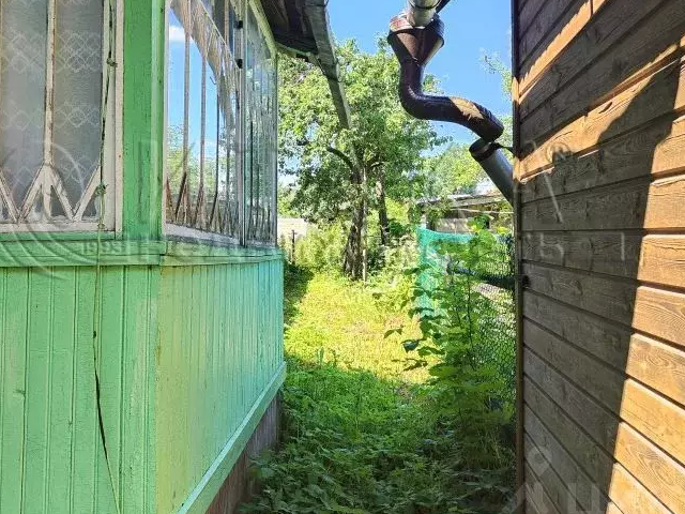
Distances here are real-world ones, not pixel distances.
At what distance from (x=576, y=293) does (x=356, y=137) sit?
527 inches

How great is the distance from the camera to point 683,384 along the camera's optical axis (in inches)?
65.8

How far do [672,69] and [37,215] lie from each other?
191 centimetres

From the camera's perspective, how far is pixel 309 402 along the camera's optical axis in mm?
6069

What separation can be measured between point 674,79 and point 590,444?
1287mm

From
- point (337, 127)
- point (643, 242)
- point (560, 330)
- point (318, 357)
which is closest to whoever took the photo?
point (643, 242)

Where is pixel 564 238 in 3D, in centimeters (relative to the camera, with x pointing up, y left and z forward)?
(8, -89, 266)

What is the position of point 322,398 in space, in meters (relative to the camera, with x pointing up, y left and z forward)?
(-1.35, 0.20, 6.34)

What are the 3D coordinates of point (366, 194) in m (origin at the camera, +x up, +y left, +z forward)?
(1.58, -0.58, 16.12)

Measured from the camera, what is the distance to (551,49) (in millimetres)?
2821

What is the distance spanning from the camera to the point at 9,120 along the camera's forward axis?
2067 millimetres

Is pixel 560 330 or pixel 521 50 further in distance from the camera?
pixel 521 50

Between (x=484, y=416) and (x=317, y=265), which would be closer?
(x=484, y=416)

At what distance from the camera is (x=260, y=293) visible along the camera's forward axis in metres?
4.62

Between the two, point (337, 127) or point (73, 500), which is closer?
point (73, 500)

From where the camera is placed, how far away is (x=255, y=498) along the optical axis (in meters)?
3.83

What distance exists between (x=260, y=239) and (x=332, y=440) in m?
1.69

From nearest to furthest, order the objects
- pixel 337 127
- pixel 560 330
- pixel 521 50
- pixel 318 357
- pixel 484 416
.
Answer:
pixel 560 330 < pixel 521 50 < pixel 484 416 < pixel 318 357 < pixel 337 127

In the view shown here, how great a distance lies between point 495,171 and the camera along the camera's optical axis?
4226 mm

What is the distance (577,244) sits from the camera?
2.50 m

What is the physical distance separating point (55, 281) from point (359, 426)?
4.03m

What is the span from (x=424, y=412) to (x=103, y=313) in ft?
14.3

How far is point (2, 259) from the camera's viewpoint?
201 centimetres
